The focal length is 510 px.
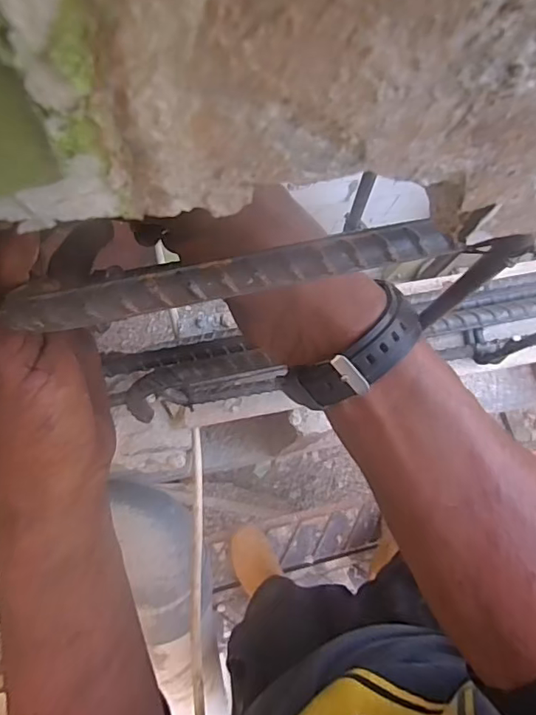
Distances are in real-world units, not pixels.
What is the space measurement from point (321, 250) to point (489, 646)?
0.196 metres

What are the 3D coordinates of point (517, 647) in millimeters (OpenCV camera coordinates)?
(101, 115, 239)

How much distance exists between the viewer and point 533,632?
0.764 feet

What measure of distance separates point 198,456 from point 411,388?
0.320 meters

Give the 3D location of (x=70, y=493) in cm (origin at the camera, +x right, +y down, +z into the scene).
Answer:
(-7.7, 5.0, 20.0)

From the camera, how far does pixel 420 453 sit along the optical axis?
225 mm

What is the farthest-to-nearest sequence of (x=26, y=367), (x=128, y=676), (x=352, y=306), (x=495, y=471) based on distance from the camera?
(x=128, y=676)
(x=495, y=471)
(x=352, y=306)
(x=26, y=367)

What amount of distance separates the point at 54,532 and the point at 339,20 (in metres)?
0.223

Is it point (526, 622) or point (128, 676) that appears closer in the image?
point (526, 622)

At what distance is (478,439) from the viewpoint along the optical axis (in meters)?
0.225

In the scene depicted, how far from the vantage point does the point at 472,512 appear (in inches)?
9.01

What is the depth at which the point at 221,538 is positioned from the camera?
1.349 metres

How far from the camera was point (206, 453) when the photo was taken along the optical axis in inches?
28.29

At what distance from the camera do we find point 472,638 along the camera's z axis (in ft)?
0.824

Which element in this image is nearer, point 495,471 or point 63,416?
point 63,416

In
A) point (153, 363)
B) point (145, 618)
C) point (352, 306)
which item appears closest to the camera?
point (352, 306)

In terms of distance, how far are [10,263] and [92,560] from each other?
12.8 centimetres

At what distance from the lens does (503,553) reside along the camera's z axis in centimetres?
22.9

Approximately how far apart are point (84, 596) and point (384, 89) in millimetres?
232

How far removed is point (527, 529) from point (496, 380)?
1.961ft

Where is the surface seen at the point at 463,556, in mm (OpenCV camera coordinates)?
(79, 79, 233)

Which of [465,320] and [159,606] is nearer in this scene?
[465,320]
